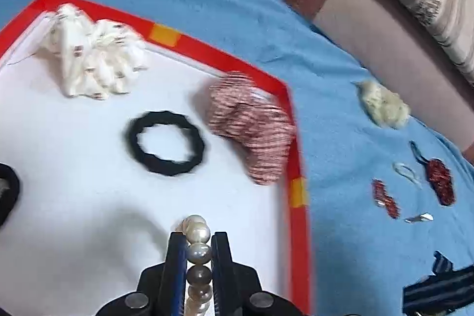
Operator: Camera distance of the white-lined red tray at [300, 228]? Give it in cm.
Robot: About 21.6 centimeters.
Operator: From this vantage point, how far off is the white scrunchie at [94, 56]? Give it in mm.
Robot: About 198 millimeters.
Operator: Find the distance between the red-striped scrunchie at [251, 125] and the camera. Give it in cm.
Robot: About 23.4 centimeters.
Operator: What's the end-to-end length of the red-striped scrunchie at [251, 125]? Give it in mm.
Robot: About 92 millimeters.
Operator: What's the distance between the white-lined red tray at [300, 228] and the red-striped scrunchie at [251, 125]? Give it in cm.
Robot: About 8.9 centimeters.
